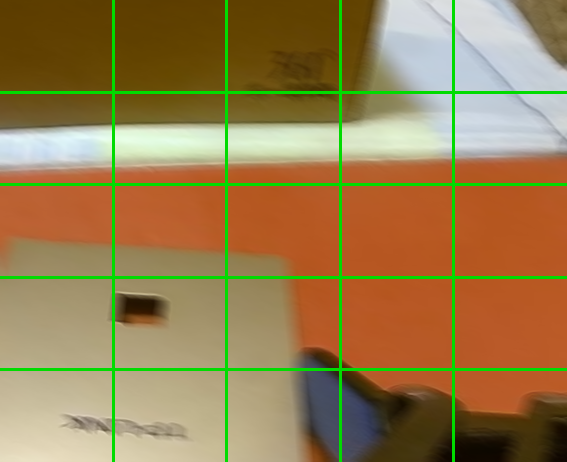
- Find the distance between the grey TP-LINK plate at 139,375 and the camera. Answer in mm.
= 132
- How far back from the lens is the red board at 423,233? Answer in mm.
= 225
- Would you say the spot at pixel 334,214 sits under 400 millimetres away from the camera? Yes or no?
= yes
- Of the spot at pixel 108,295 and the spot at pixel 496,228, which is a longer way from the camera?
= spot at pixel 496,228
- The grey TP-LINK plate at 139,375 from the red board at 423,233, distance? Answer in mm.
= 128
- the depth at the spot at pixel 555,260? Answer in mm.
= 226
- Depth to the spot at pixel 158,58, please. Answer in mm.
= 223
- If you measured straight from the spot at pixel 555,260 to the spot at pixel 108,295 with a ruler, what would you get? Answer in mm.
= 168
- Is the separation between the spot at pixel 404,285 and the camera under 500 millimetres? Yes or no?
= yes
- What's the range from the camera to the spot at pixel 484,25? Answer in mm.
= 402
